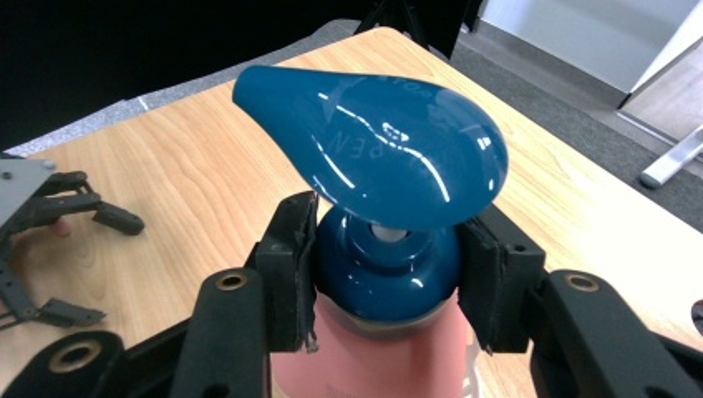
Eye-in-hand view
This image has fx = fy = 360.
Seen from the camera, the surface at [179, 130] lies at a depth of 16.9 in.
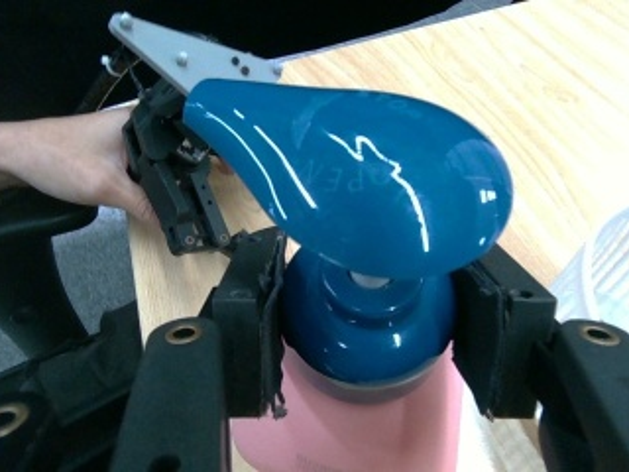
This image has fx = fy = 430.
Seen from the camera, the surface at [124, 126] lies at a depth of 10.4 in.
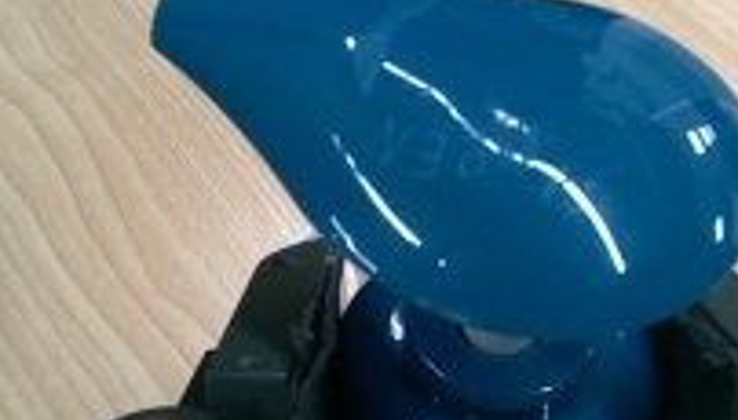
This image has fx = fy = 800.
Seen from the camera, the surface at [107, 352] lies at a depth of 10.2 in.
